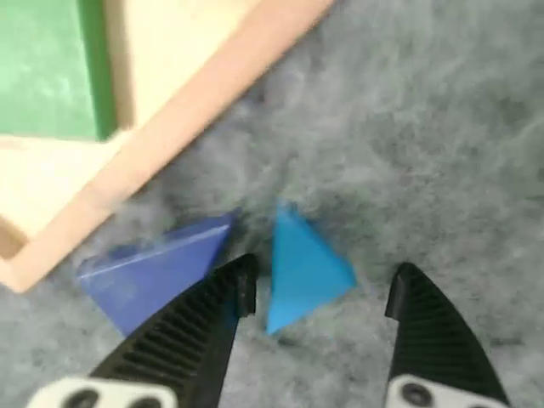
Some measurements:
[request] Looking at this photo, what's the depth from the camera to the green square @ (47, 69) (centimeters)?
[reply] 8.5 centimeters
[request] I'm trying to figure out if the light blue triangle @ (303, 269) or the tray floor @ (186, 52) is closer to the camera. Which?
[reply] The tray floor
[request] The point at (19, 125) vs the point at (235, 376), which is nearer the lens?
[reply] The point at (19, 125)
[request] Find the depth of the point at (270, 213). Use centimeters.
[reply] 10.9 centimeters
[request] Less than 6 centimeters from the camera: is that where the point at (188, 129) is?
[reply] No
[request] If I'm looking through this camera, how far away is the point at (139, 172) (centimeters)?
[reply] 9.6 centimeters
